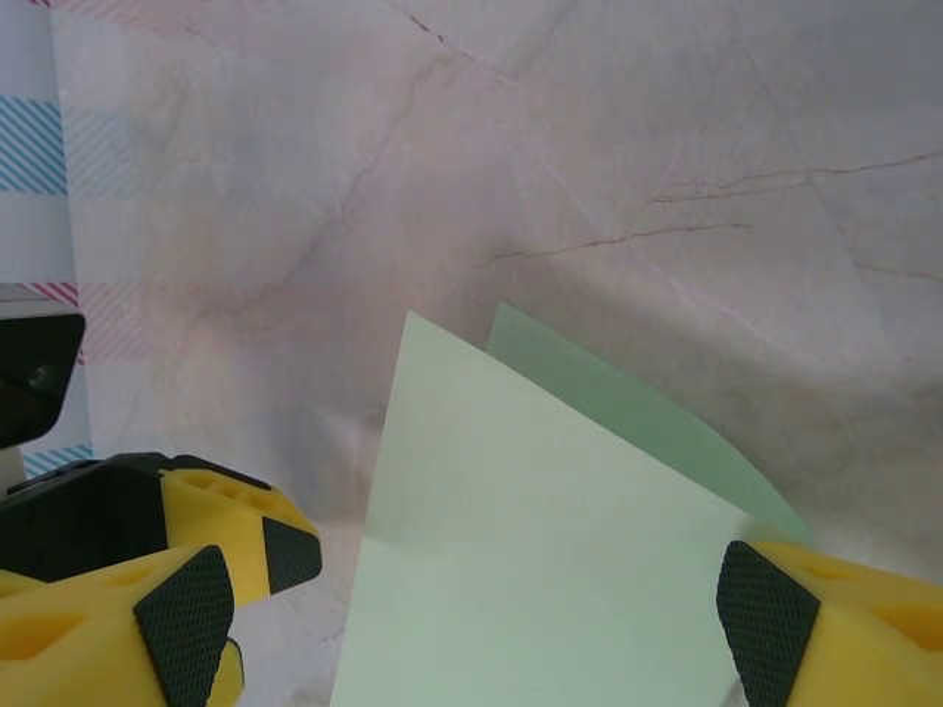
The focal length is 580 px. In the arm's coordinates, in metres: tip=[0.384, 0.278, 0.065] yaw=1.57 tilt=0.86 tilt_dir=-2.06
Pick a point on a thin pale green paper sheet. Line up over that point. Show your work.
Thin pale green paper sheet: at (538, 567)
Where the gripper would land: (594, 516)
Error right in the image: about -0.015 m
Error up in the image: about -0.015 m
Image right, in the arm's axes = (cos(yaw), sin(yaw)) = (cos(1.57), sin(1.57)) = (0.001, 1.000)
Image up, in the arm's axes = (-sin(yaw), cos(yaw)) = (-1.000, 0.001)
Move = error right * image right + error up * image up = -0.015 * (0.001, 1.000) + (-0.015) * (-1.000, 0.001) = (0.015, -0.015) m
Goal = tip + move = (0.384, 0.278) + (0.015, -0.015) = (0.399, 0.263) m
Length of the move = sqrt(0.015^2 + (-0.015)^2) = 0.021 m
Already lined up (within 0.02 m)? 0.021 >= 0.02, so no
